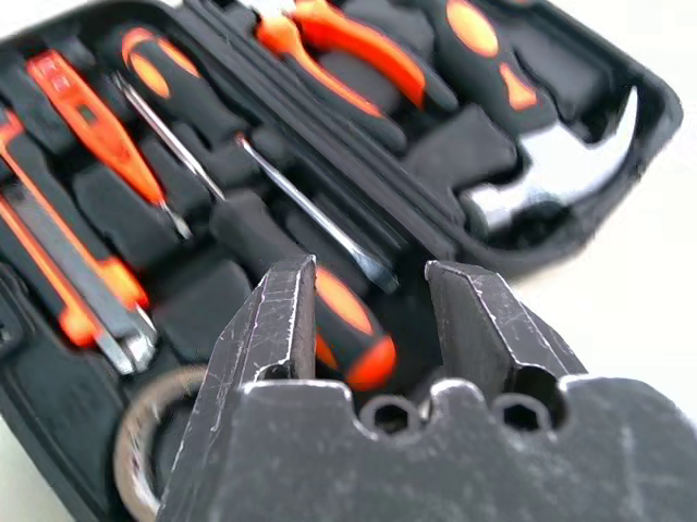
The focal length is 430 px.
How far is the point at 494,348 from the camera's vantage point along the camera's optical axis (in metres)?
0.068

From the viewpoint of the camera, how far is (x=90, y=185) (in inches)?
6.82

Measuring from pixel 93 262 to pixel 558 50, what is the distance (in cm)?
23.0

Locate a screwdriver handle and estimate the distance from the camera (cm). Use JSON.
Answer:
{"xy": [349, 321], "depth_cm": 15.0}

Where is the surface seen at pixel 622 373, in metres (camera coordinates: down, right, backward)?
(0.046, 0.109, -0.169)

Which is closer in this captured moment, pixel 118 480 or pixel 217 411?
pixel 217 411

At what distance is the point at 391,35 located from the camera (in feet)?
0.688

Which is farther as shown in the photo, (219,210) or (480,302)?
(219,210)

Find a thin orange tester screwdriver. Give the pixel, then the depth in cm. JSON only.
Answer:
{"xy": [92, 114], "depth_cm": 18.5}

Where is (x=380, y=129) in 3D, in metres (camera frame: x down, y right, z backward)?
(-0.056, 0.015, -0.188)

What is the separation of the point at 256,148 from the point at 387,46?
3.20 inches

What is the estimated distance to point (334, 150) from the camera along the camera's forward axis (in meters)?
0.180

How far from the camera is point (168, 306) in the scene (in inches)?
6.29

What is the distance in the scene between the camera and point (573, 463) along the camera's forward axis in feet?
0.161

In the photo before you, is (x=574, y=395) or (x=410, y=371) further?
(x=410, y=371)

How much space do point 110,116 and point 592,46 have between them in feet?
0.734

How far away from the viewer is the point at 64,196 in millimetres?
170

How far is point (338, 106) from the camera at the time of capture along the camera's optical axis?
19.1cm

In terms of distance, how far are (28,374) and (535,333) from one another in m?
0.158
